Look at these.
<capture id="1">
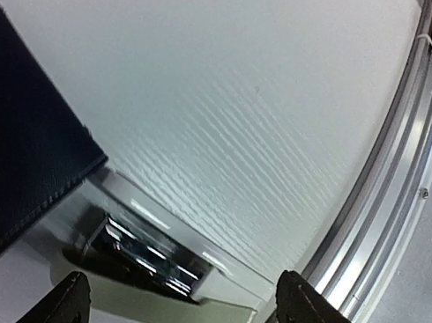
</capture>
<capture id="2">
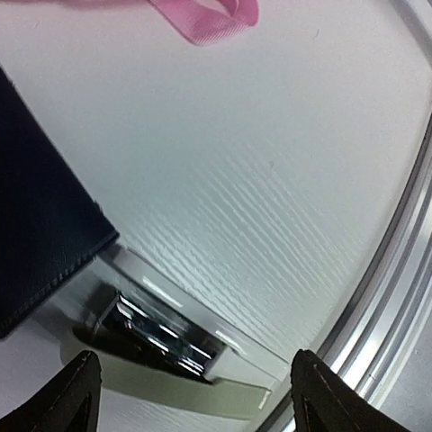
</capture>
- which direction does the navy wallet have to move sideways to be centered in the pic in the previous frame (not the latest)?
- right
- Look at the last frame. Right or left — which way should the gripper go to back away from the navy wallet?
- right
